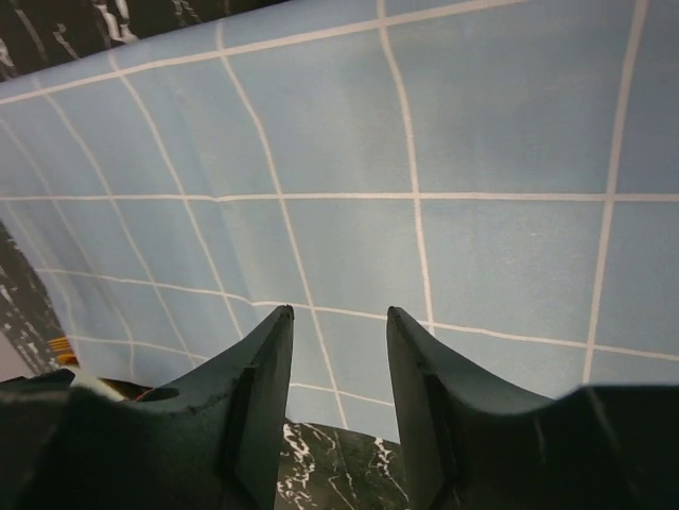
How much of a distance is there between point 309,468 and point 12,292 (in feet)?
1.432

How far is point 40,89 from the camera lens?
0.949 ft

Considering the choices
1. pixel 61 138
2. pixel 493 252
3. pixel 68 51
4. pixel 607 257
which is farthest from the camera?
pixel 61 138

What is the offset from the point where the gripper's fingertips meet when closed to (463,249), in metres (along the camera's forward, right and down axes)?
(0.062, 0.062, -0.025)

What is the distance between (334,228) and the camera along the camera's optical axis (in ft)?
0.790

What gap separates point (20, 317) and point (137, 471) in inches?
26.10

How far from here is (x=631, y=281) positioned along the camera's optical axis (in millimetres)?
183

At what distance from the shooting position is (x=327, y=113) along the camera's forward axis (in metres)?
0.204

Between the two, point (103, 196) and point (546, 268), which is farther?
point (103, 196)

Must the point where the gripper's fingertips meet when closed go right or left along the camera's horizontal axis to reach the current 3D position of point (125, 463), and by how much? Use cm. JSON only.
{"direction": "left", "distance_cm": 2.1}

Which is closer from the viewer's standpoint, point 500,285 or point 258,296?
point 500,285

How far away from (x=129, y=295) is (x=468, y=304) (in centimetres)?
31.6

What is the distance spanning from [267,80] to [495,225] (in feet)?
0.439

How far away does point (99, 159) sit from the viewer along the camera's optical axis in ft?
0.991

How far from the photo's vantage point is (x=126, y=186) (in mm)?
305

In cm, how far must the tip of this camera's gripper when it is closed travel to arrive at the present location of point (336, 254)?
10.3

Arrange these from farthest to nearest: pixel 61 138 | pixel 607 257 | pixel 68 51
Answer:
pixel 61 138, pixel 68 51, pixel 607 257

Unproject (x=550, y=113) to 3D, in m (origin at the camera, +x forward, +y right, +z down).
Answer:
(0.163, 0.082, -0.058)

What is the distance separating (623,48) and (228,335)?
0.315m

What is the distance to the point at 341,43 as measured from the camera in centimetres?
18.4

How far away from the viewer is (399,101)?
0.611ft

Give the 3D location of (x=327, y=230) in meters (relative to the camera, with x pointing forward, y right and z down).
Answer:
(0.244, -0.010, -0.017)

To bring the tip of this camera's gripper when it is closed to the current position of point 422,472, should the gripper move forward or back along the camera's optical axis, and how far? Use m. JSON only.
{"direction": "back", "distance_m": 0.062}

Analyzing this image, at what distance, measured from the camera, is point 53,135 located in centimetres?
31.1

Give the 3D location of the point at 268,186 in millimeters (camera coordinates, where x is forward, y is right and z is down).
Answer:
(246, -44, -43)
